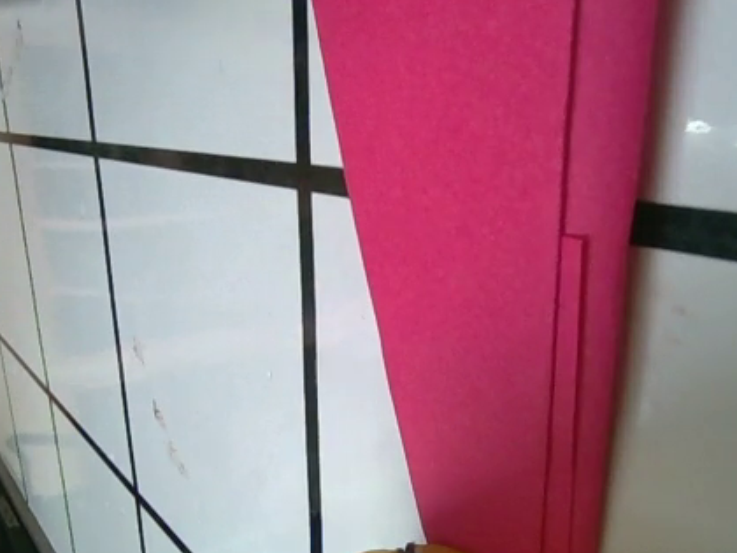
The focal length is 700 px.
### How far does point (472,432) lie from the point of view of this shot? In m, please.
0.080 metres

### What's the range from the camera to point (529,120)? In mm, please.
67 millimetres

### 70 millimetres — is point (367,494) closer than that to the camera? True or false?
false

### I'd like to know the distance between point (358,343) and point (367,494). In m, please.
0.024 metres

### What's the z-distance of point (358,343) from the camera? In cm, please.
10.1 centimetres

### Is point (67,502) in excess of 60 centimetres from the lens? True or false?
false

